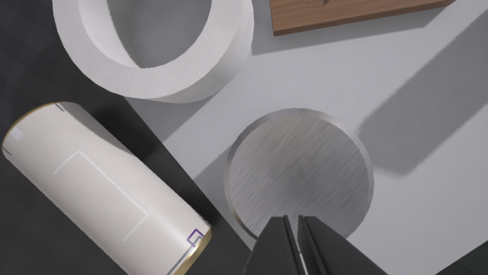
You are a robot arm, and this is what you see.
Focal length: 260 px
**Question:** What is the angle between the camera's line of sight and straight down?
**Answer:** approx. 9°

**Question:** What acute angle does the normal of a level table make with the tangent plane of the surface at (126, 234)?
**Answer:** approx. 79°

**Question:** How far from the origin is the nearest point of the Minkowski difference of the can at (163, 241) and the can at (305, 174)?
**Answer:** approx. 0.020 m

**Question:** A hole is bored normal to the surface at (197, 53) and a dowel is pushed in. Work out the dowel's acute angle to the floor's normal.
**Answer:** approx. 0°

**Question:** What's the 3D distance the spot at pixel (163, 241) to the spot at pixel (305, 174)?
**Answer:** approx. 0.088 m

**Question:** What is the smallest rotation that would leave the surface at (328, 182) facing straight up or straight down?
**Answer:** approx. 0°

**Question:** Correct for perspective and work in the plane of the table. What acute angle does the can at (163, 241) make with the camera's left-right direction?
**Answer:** approx. 41°

